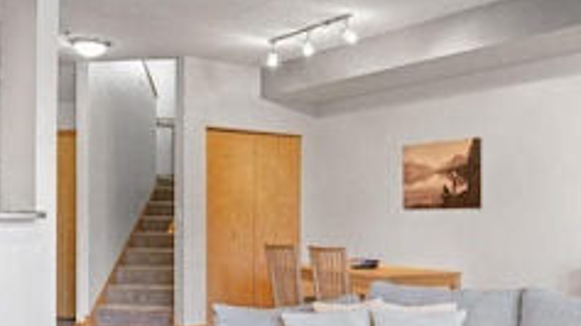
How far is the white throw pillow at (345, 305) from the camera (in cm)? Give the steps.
Endpoints: (311, 307), (388, 303)
Actual size ≈ 32.7 cm
Apparent size = √((388 - 311)² + (307 - 303)²) = 77 px
Focal length ≈ 720 px
Depth = focal length × actual size / apparent size = 720 × 32.7 / 77 = 305.8 cm
